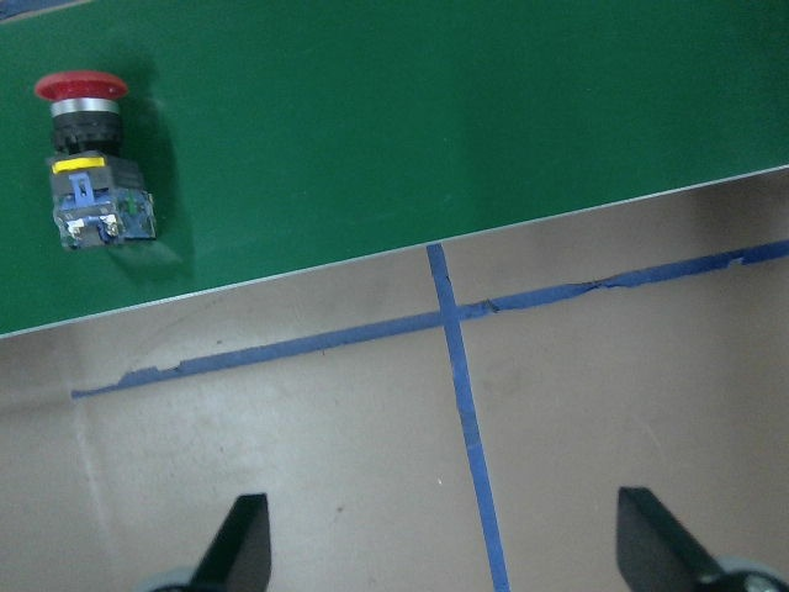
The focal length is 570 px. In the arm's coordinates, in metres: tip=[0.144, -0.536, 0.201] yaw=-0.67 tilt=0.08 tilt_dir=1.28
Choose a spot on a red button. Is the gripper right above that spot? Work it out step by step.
Red button: at (80, 83)
Going straight down, the gripper lands at: (427, 375)
Gap right in the image ≈ -0.159 m
Gap up in the image ≈ 0.157 m
Image right, in the arm's axes = (cos(yaw), sin(yaw)) = (cos(-0.67), sin(-0.67)) = (0.784, -0.621)
Image up, in the arm's axes = (-sin(yaw), cos(yaw)) = (0.621, 0.784)
Move = gap right × image right + gap up × image up = -0.159 × (0.784, -0.621) + 0.157 × (0.621, 0.784) = (-0.027, 0.222) m
Target = tip + move = (0.144, -0.536) + (-0.027, 0.222) = (0.117, -0.314) m
Distance to move = √((-0.027)² + 0.222²) = 0.224 m
Lined up (within 0.02 m)? 0.224 ≥ 0.02, so no
